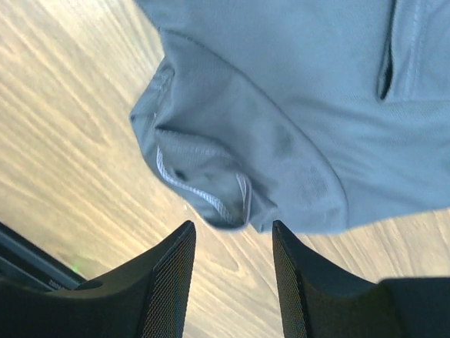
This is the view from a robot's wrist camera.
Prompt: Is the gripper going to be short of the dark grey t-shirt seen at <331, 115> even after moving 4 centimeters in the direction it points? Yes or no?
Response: yes

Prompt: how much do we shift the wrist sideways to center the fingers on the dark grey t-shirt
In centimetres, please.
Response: right by 6.1 centimeters

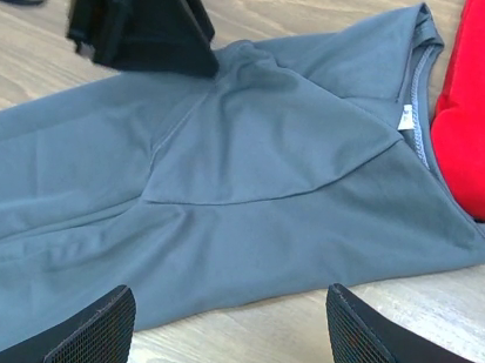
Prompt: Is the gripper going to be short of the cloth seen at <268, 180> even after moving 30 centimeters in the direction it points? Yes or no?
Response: no

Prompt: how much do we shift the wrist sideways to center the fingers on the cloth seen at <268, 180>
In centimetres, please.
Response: right by 2.2 centimeters

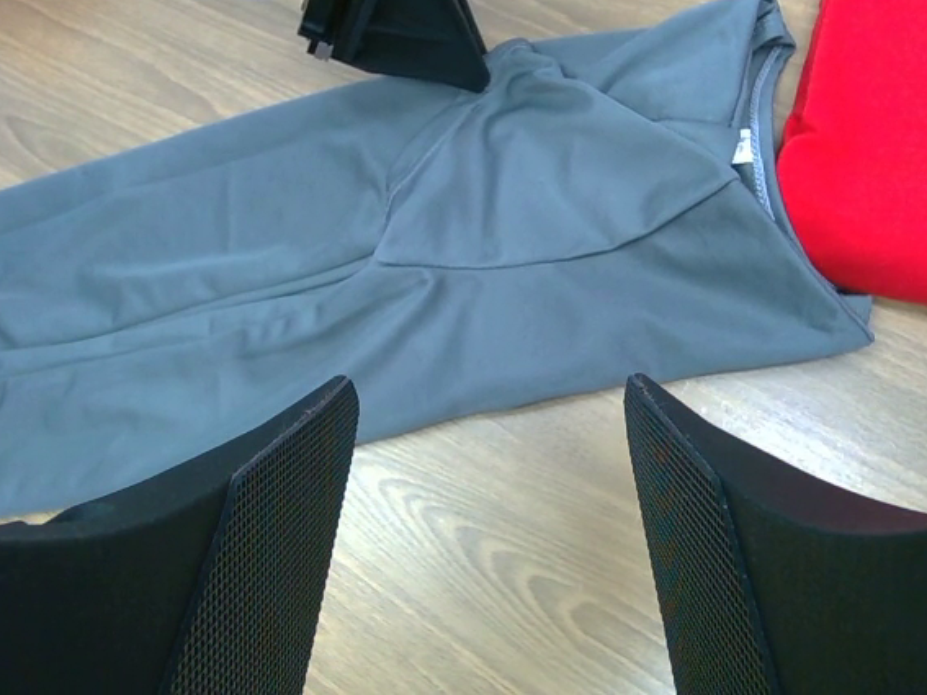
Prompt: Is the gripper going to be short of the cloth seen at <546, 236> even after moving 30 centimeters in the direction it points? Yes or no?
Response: no

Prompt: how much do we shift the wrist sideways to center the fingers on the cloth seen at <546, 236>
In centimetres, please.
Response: right by 2.4 centimeters

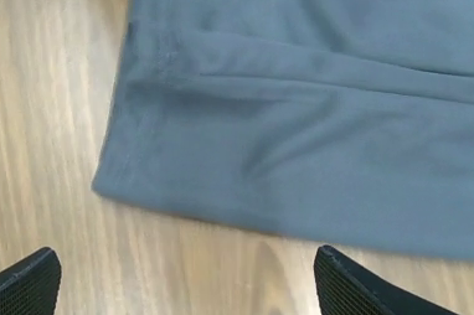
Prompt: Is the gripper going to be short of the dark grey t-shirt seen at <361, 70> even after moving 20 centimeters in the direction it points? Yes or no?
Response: no

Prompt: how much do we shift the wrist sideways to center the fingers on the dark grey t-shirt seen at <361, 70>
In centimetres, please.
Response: right by 9.0 centimeters

